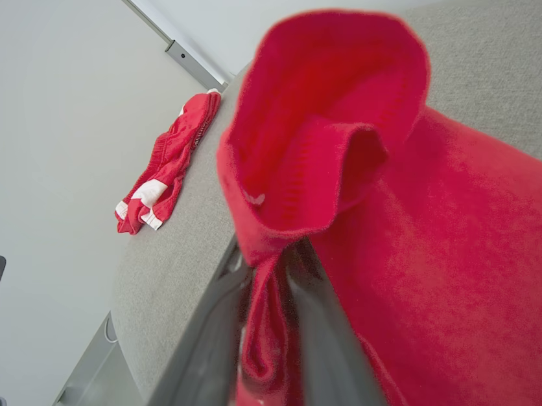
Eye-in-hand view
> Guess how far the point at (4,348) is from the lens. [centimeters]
95.8 cm
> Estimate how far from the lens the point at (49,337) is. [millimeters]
1000 mm
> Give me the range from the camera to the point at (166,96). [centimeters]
94.4 cm
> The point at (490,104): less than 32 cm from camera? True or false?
True
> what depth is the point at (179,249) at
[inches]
13.6 in
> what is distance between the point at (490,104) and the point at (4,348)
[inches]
52.4 in
